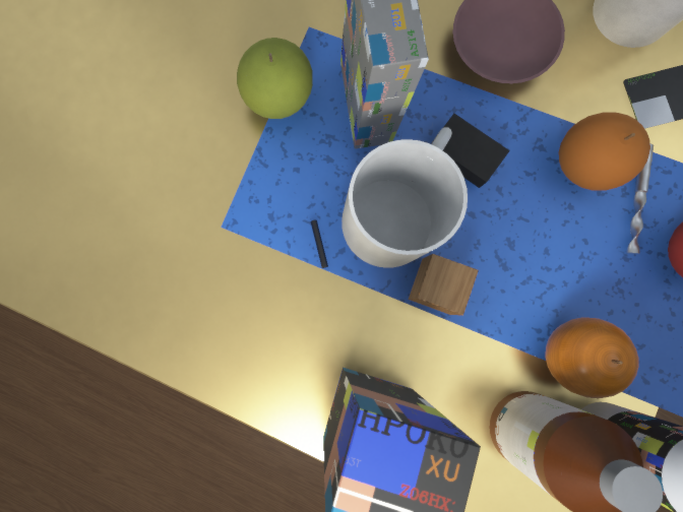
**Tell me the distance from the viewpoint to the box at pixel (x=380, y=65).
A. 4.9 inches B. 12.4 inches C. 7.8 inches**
B

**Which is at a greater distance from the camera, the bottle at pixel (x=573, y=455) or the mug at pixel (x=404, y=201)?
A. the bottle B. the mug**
B

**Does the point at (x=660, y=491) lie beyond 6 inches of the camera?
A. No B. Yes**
B

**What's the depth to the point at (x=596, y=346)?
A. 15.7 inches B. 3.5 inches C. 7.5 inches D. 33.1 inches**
A

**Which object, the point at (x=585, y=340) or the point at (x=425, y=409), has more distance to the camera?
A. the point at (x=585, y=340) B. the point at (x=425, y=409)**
A

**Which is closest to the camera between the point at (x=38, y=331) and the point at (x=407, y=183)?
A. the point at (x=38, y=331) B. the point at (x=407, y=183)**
B

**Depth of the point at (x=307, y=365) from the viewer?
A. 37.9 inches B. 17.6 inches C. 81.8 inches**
B

